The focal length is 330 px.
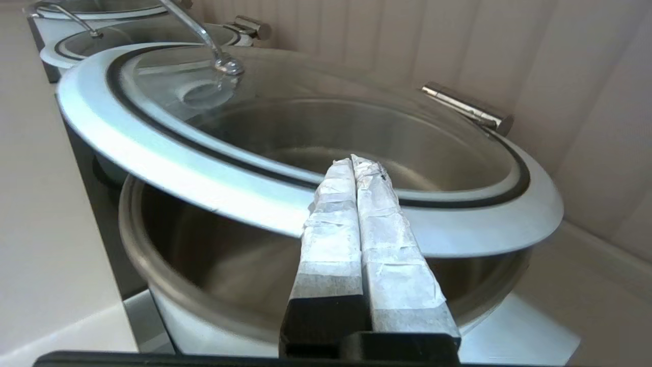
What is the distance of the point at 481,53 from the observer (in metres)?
0.375

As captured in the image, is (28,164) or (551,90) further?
(28,164)

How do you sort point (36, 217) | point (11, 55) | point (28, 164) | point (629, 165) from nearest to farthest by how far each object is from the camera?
point (629, 165) < point (36, 217) < point (28, 164) < point (11, 55)

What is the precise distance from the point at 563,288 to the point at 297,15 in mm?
596

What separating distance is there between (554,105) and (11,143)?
0.755m

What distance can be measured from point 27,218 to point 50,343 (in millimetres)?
190

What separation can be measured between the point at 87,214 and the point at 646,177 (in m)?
0.582

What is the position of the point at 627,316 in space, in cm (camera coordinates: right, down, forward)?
(27.3, 12.0, 29.1)

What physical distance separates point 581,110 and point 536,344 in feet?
0.795

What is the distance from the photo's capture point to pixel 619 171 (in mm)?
307

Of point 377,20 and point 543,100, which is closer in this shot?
point 543,100

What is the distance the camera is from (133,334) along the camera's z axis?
267 mm

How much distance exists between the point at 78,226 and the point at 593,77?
21.77 inches

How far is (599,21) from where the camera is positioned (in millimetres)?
281

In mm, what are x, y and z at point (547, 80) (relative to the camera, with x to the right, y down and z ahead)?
(227, -106, 330)

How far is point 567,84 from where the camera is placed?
0.318 meters

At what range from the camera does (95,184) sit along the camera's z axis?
42.1 cm

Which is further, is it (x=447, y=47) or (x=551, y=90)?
(x=447, y=47)

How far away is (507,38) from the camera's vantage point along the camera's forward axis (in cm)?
34.6

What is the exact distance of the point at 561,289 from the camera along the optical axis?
315 millimetres

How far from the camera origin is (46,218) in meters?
0.374

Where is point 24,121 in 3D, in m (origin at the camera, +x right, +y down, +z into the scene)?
(-0.538, -0.111, 0.571)

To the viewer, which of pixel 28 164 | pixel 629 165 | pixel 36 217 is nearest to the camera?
pixel 629 165
